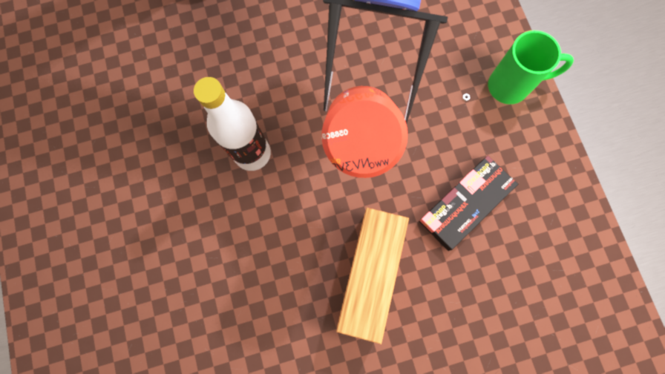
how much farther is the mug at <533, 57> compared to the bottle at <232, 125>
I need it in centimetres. 13.6 centimeters.
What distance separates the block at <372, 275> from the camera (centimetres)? 56.6 centimeters.
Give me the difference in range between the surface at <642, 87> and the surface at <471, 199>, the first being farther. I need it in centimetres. 71.5 centimeters.
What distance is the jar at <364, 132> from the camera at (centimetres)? 39.9 centimeters.
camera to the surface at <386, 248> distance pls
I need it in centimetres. 57.3 centimeters.
